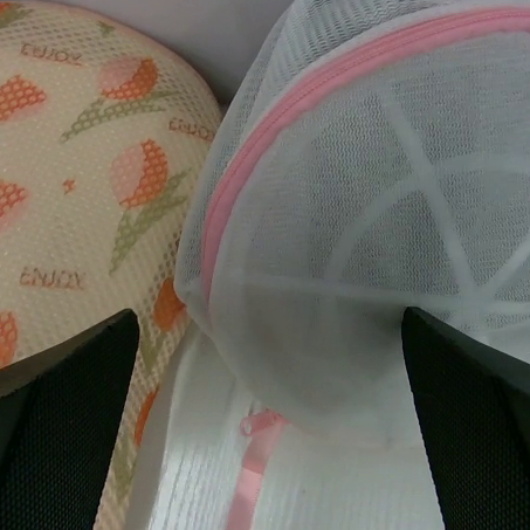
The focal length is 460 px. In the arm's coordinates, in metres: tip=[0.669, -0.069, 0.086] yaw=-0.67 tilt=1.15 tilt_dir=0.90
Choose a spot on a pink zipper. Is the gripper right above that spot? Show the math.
Pink zipper: pixel (432, 35)
Going straight down, the gripper lands at: (265, 317)
Offset right in the picture ~ 0.043 m
Offset up in the picture ~ 0.062 m
Picture right, in the arm's axes = (cos(yaw), sin(yaw)) = (cos(-0.67), sin(-0.67)) = (0.784, -0.621)
Picture up, in the arm's axes = (-sin(yaw), cos(yaw)) = (0.621, 0.784)
Move = offset right * picture right + offset up * picture up = 0.043 * (0.784, -0.621) + 0.062 * (0.621, 0.784) = (0.072, 0.022) m
New position = tip + move = (0.669, -0.069) + (0.072, 0.022) = (0.741, -0.047) m
Distance to move = sqrt(0.072**2 + 0.022**2) = 0.075 m
Lined up (within 0.02 m)? 0.075 >= 0.02, so no
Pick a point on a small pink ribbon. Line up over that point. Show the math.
Small pink ribbon: pixel (266, 425)
Going straight down, the gripper lands at: (265, 317)
Offset right in the picture ~ -0.002 m
Offset up in the picture ~ -0.038 m
Picture right, in the arm's axes = (cos(yaw), sin(yaw)) = (cos(-0.67), sin(-0.67)) = (0.784, -0.621)
Picture up, in the arm's axes = (-sin(yaw), cos(yaw)) = (0.621, 0.784)
Move = offset right * picture right + offset up * picture up = -0.002 * (0.784, -0.621) + (-0.038) * (0.621, 0.784) = (-0.025, -0.029) m
New position = tip + move = (0.669, -0.069) + (-0.025, -0.029) = (0.644, -0.098) m
Distance to move = sqrt((-0.025)**2 + (-0.029)**2) = 0.038 m
Lined up to begin with (within 0.02 m)? 0.038 >= 0.02, so no
